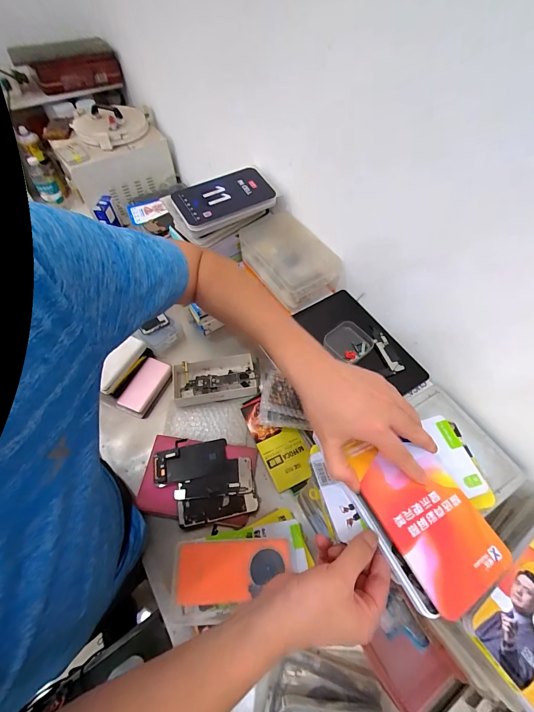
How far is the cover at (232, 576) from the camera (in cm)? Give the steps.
Endpoints: (175, 575), (289, 570)
Actual size ≈ 16.8 cm
Size in the image = √((289 − 175)² + (575 − 570)²) = 114 px
Focal length ≈ 320 px
Distance = focal length × actual size ÷ size in the image = 320 × 16.8 ÷ 114 = 47.2 cm
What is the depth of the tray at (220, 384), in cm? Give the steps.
Endpoints: (173, 387), (258, 375)
Actual size ≈ 19.4 cm
Size in the image = √((258 − 173)² + (387 − 375)²) = 86 px
Distance = focal length × actual size ÷ size in the image = 320 × 19.4 ÷ 86 = 72.2 cm
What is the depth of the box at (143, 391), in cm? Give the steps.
Endpoints: (162, 362), (129, 410)
Actual size ≈ 13.3 cm
Size in the image = √((162 − 129)² + (410 − 362)²) = 58 px
Distance = focal length × actual size ÷ size in the image = 320 × 13.3 ÷ 58 = 73.4 cm
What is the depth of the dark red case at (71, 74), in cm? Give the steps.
Endpoints: (37, 80), (121, 67)
Actual size ≈ 28.0 cm
Size in the image = √((121 − 37)² + (80 − 67)²) = 85 px
Distance = focal length × actual size ÷ size in the image = 320 × 28.0 ÷ 85 = 105.4 cm
